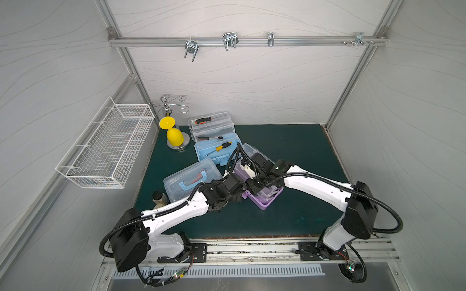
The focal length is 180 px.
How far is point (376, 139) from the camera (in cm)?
85.2
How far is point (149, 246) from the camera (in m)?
0.480
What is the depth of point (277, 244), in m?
0.784
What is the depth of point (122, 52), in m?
0.846
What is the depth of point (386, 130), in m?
0.800
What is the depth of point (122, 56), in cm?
86.0
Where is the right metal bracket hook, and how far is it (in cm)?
(359, 38), 78.6 cm
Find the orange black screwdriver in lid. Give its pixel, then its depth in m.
(199, 121), 1.041 m
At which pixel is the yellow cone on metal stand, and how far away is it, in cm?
(176, 139), 96.4 cm
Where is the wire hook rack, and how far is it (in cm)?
(167, 105), 91.8 cm
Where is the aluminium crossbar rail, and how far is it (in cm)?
(248, 40), 80.5 cm
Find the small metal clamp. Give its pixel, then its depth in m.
(271, 41), 0.796 m
